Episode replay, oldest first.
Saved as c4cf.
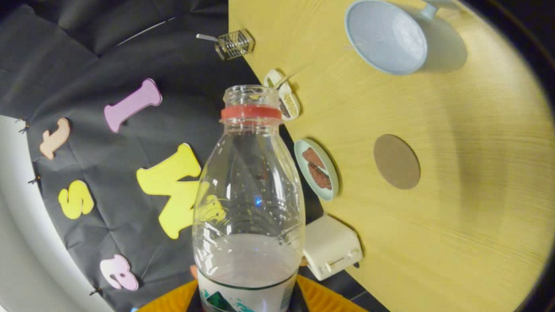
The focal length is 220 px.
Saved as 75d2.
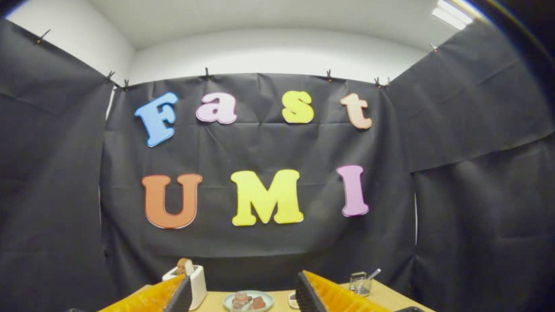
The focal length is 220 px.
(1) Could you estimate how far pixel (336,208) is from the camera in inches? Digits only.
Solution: 42.0
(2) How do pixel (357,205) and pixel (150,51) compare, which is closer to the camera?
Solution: pixel (357,205)
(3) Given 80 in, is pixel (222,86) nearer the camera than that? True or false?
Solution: True.
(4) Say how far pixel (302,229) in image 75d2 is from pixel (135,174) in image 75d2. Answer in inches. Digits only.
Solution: 36.6
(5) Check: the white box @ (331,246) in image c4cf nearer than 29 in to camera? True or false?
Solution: True.
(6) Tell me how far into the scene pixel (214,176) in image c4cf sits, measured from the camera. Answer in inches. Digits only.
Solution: 3.7
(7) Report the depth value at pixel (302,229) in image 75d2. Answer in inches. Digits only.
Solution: 39.3
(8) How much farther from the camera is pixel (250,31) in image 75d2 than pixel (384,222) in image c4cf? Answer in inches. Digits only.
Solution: 61.0
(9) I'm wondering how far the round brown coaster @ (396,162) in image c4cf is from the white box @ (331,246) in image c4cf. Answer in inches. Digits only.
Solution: 12.1
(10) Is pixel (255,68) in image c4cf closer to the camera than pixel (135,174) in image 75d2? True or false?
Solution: True.
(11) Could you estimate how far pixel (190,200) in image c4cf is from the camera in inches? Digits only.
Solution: 30.7
